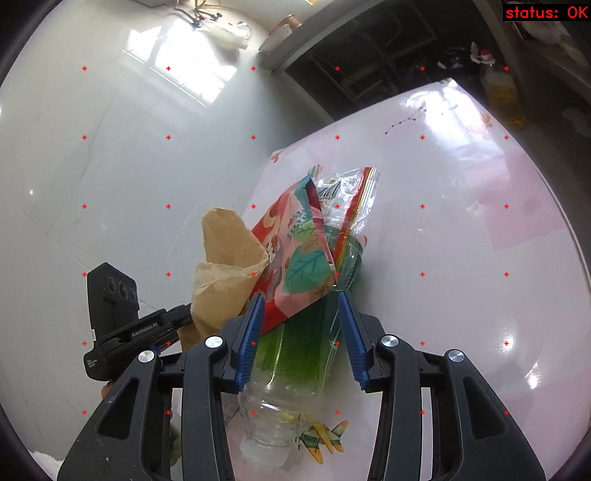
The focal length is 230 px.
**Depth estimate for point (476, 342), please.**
About 10.3 cm.

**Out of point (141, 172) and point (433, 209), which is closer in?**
Point (433, 209).

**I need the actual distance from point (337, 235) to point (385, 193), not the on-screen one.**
About 11.3 cm.

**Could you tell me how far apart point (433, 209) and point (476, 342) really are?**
About 12.3 cm.

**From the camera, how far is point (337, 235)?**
About 16.5 cm.

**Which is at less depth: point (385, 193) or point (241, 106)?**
Point (385, 193).

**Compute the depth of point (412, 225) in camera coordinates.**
About 19.1 cm.

